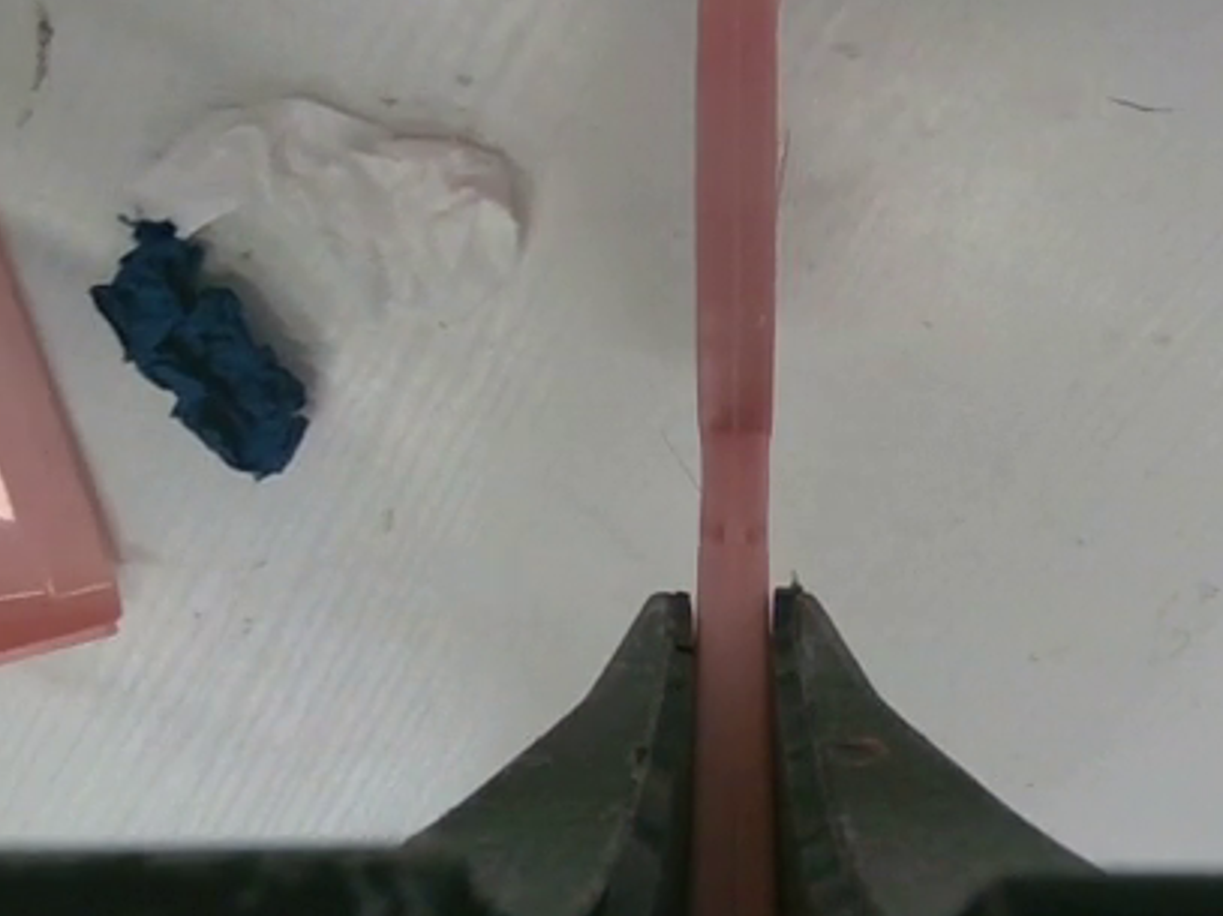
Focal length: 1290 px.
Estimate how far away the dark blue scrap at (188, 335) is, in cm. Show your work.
Real span ≈ 5.6 cm
Endpoints: (128, 253), (285, 466)
Span in the image = √((285 - 128)² + (466 - 253)²) = 265 px
Distance from the camera = focal length × real span / span in the image = 1290 × 5.6 / 265 = 27.3 cm
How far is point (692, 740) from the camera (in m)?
0.10
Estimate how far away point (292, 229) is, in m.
0.28
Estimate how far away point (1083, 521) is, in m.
0.33
